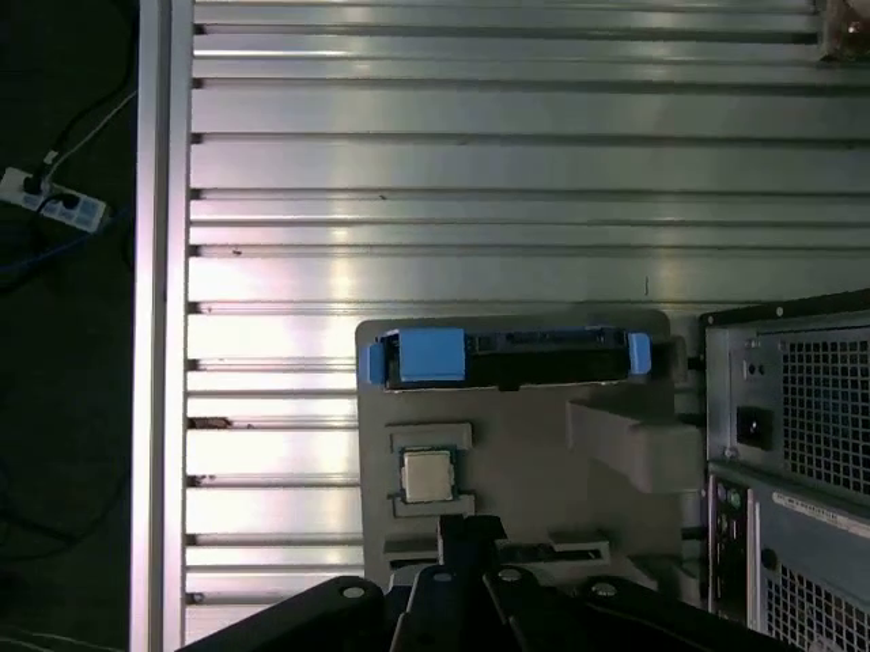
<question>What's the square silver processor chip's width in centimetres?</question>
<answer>3.4 cm</answer>
